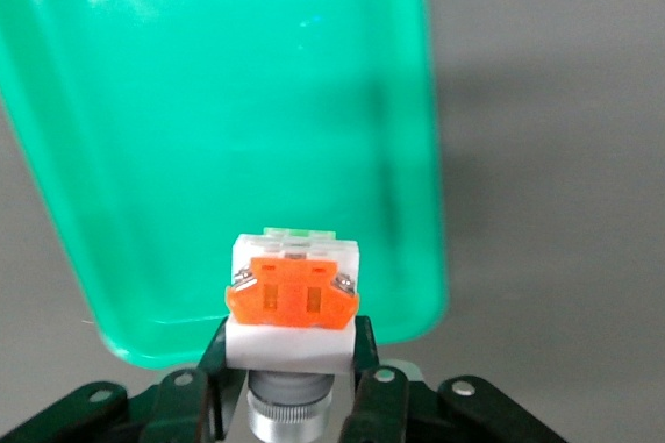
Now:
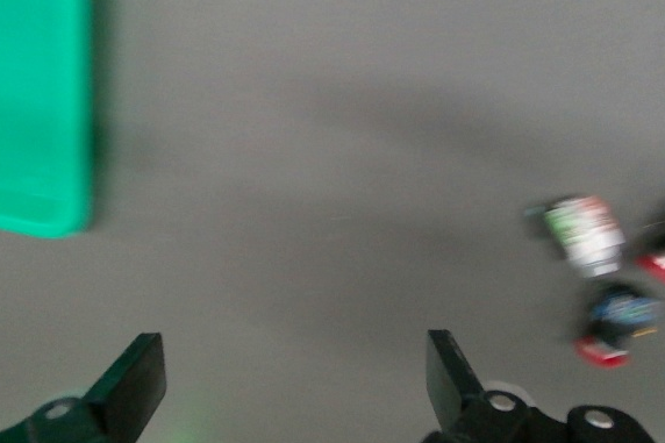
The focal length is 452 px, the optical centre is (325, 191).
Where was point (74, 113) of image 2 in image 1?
[427, 191]
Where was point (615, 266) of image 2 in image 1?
out of view
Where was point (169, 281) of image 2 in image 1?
[521, 342]
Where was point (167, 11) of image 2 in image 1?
[492, 43]
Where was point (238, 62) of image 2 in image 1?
[579, 68]
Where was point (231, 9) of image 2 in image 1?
[565, 13]
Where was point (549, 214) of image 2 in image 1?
out of view
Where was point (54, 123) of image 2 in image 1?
[378, 215]
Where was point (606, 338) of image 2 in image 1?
out of view
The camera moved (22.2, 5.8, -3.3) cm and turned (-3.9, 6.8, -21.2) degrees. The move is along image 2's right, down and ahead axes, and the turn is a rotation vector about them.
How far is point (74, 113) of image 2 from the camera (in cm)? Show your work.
In image 1: (427, 191)
Lens distortion: small
Without the rotation = (427, 191) rotated by (3.9, -6.8, 21.2) degrees = (372, 188)
Parallax in x = 372 - 74 = 298 px
Pixels from centre = 372 - 325 = 47 px
Depth = (focal length * move right - pixels from centre * move ahead) / parallax = (452 * 22.2 - 47 * (-3.3)) / 298 = (10034.4 - (-155.1)) / 298 = 10189.5 / 298 = 34.2 cm
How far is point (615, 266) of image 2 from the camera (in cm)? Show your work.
In image 1: out of view, so can't triangulate
Depth by eye: about 40.7 cm
